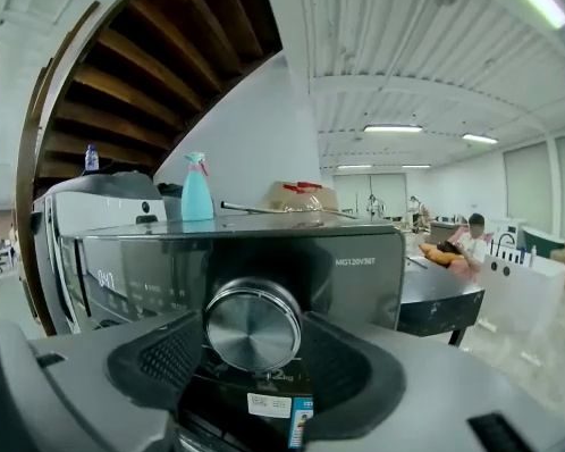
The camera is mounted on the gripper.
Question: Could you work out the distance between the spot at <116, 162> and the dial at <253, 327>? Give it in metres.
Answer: 2.04 meters

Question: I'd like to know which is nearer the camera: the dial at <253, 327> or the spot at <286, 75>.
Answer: the dial at <253, 327>

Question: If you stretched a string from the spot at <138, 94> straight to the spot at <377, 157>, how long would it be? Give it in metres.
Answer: 5.95 meters

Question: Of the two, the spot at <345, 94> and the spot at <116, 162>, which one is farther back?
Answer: the spot at <345, 94>

